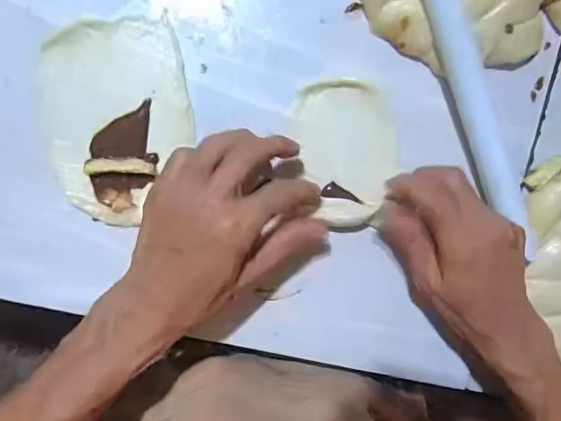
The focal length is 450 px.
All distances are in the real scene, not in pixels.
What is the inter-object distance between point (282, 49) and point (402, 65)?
0.309ft

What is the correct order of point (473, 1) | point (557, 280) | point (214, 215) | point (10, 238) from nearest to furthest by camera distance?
point (214, 215) < point (473, 1) < point (557, 280) < point (10, 238)

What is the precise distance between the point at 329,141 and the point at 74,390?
22.9 centimetres

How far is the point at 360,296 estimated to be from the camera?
0.389 m

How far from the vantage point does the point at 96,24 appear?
1.084 feet

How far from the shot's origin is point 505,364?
0.294 metres

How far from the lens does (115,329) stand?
28.4 cm

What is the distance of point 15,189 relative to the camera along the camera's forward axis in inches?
17.32

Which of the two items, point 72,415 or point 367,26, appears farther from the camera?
point 367,26

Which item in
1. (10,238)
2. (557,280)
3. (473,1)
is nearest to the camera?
(473,1)

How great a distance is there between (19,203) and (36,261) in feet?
0.192

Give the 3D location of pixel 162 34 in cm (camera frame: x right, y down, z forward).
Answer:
(-8.4, -12.8, 33.5)

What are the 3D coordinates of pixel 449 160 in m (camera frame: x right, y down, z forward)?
(0.141, -0.042, 0.362)

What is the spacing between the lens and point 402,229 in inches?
12.63

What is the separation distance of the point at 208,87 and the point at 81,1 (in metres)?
0.104

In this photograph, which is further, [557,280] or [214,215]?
[557,280]

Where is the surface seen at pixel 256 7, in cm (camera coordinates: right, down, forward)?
(-1.7, -15.2, 33.7)

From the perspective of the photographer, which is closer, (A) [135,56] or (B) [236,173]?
(B) [236,173]

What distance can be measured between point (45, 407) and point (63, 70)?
21.8cm

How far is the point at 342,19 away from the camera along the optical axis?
0.339m

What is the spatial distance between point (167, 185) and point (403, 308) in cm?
22.1

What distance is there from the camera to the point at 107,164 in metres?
0.339

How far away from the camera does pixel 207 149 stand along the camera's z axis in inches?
11.37
